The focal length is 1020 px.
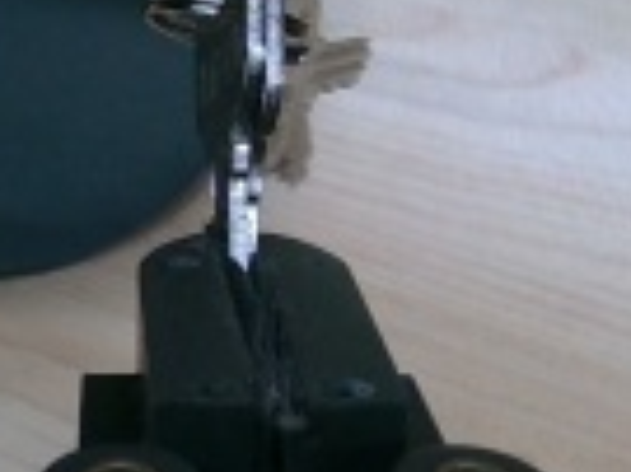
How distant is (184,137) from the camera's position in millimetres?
251

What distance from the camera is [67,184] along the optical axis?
0.824ft

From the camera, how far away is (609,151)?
10.06 inches

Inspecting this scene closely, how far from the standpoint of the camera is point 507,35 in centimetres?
25.6

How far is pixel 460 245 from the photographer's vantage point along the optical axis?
255mm

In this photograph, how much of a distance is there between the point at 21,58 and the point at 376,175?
0.094m

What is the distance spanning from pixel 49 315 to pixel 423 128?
10.5cm

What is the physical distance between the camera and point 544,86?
256mm

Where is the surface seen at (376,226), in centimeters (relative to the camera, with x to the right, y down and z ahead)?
(1.4, -0.2, 25.6)

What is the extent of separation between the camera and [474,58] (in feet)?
0.839

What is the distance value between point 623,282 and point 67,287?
0.445 ft

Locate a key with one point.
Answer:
[240,95]

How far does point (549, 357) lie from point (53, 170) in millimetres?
130

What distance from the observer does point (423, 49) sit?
25.6cm

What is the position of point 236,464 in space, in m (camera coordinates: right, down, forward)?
(-0.006, 0.018, 0.079)
